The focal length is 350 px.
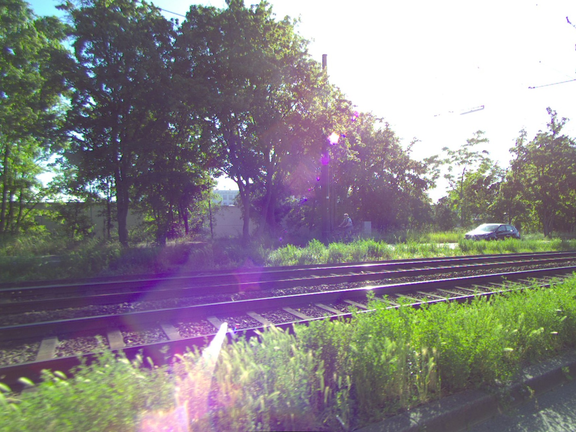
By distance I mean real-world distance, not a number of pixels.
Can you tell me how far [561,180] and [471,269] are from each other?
28.2 meters

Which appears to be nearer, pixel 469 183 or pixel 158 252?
pixel 158 252

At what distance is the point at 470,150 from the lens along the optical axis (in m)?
45.3

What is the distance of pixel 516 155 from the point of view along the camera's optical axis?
1156 inches

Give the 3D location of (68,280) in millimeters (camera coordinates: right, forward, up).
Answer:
(-5059, 8221, -1425)

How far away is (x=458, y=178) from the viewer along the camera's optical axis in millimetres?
48894

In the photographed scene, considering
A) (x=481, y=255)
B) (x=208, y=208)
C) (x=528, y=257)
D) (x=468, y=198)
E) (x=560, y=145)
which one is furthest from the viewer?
(x=468, y=198)

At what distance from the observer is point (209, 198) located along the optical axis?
28.6 m

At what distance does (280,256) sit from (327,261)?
1.56 m

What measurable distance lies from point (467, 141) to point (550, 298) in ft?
163

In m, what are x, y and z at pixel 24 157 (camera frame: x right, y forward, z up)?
(-16.14, 21.93, 3.47)

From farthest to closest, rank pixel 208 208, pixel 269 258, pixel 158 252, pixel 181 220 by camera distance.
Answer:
pixel 208 208, pixel 181 220, pixel 269 258, pixel 158 252

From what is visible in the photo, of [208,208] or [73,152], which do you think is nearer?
[73,152]

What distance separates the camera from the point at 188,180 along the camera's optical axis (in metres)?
16.3

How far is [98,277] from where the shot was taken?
754 cm

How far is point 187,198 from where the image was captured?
16164 mm

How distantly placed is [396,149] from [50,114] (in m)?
30.7

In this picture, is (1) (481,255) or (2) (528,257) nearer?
(2) (528,257)

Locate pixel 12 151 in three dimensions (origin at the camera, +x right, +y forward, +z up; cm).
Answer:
(-1535, 1993, 347)

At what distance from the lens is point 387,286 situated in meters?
7.43

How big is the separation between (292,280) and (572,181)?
34792 mm

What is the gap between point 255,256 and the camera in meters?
10.7

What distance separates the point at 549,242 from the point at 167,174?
20.3 meters
